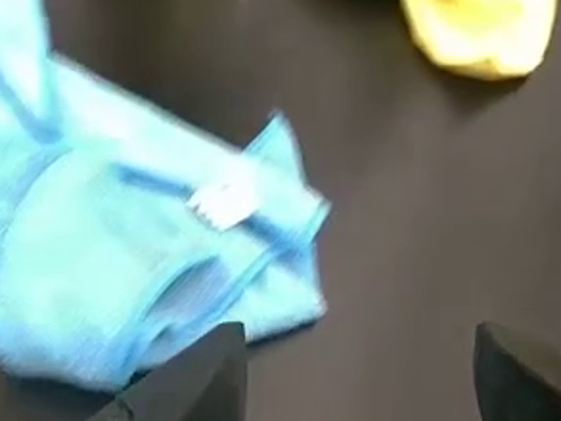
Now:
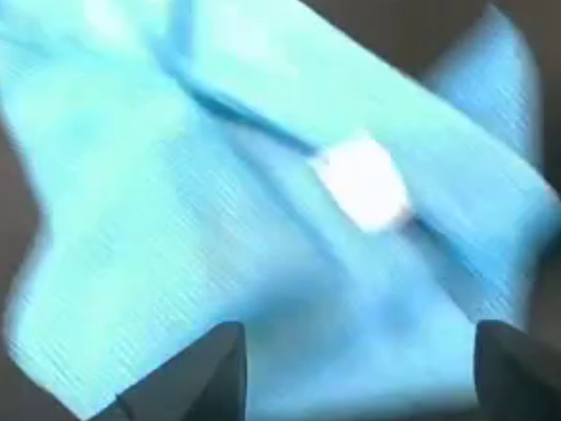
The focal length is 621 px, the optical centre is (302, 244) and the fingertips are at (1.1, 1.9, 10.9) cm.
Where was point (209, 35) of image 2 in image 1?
[81, 121]
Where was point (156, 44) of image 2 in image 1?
[44, 127]
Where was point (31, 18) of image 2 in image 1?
out of view
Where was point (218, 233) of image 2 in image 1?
[140, 240]
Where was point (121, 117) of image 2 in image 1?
[31, 174]
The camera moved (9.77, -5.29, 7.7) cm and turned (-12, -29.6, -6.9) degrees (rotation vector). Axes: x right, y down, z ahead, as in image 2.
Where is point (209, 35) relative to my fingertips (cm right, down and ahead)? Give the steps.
In image 1: (81, 121)
Lens distortion: small
With the camera's turn undone = (81, 121) rotated by (12, 29.6, 6.9) degrees = (434, -24)
Shift in x = 434 - 209 = 225 px
Pixels from centre = 434 - 302 = 132 px
Depth = (focal length × move right - pixels from centre × move ahead) / shift = (621 × 9.77 - 132 × 7.7) / 225 = (6067.17 - 1016.4) / 225 = 5050.77 / 225 = 22.4 cm
Right of the camera = (x - centre x) × depth / focal length = (209 - 302) × 22.4 / 621 = -3.4 cm
Down from the camera = (y - centre y) × depth / focal length = (35 - 244) × 22.4 / 621 = -7.5 cm
Offset = (right, down, depth) - fingertips = (-3.4, -7.5, 22.4) - (1.1, 1.9, 10.9) = (-4.5, -9.4, 11.5) cm
If I closed now, would that point be between the fingertips? no
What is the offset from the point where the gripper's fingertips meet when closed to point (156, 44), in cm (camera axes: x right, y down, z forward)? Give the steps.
In image 1: (44, 127)
Lens distortion: small
With the camera's turn undone = (44, 127) rotated by (12, 29.6, 6.9) degrees = (397, -16)
Shift in x = 397 - 156 = 241 px
Pixels from centre = 397 - 302 = 95 px
Depth = (focal length × move right - pixels from centre × move ahead) / shift = (621 × 9.77 - 95 × 7.7) / 241 = (6067.17 - 731.5) / 241 = 5335.67 / 241 = 22.1 cm
Right of the camera = (x - centre x) × depth / focal length = (156 - 302) × 22.1 / 621 = -5.2 cm
Down from the camera = (y - centre y) × depth / focal length = (44 - 244) × 22.1 / 621 = -7.1 cm
Offset = (right, down, depth) - fingertips = (-5.2, -7.1, 22.1) - (1.1, 1.9, 10.9) = (-6.3, -9.0, 11.2) cm
If I closed now, would that point be between the fingertips? no
